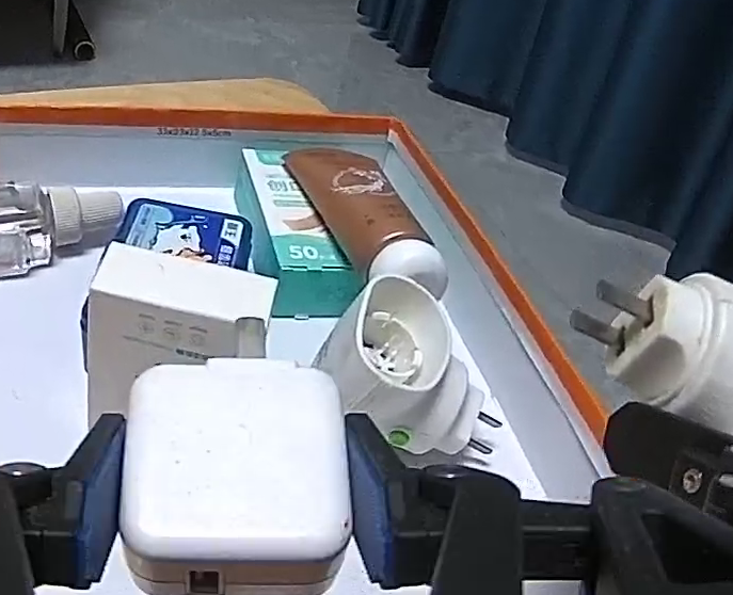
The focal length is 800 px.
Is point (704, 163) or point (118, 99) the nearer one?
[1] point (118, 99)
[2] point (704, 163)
1
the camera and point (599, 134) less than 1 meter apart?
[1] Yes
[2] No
2
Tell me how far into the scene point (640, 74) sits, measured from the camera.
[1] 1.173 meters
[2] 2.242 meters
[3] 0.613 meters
1
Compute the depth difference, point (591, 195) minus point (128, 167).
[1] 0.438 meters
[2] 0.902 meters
2
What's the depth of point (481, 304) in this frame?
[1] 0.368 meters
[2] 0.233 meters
1
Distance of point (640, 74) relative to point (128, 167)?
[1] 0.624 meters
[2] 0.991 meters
2
